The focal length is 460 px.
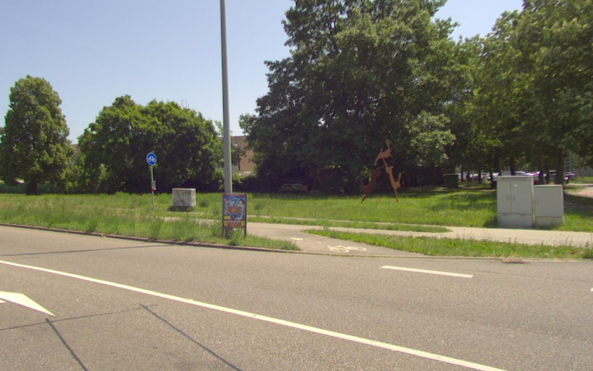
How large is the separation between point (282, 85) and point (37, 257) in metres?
35.1

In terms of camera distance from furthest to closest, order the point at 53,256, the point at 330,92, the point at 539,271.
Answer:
the point at 330,92, the point at 53,256, the point at 539,271

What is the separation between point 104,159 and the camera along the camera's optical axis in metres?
45.5

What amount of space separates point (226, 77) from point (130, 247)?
4879mm

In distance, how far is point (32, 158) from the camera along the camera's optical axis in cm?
5234

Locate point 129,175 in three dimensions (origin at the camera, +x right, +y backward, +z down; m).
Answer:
(-19.76, -53.12, -1.14)

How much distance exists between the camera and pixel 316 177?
5488 centimetres

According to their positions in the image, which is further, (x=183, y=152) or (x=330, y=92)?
(x=183, y=152)

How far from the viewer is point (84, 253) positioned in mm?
9844

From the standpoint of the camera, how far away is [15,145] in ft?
174

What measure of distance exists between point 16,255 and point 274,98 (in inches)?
1354

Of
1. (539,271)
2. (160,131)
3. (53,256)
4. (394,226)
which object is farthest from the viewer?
(160,131)

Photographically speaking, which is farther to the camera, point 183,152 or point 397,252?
point 183,152

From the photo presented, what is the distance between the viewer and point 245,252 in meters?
10.4

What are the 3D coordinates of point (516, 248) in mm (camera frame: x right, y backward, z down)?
(4557, -10468, 1283)

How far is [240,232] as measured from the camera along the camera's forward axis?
1314 centimetres

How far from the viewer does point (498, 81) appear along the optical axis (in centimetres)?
2238

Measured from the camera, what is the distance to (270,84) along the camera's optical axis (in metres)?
42.8

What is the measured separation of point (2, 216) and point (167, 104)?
32261 millimetres

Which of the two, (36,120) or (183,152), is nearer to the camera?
(183,152)

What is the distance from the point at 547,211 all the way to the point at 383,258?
28.7 ft

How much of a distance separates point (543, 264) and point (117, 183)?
56.6m

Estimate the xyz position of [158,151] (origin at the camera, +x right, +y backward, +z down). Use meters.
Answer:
(-14.01, -45.62, -3.34)
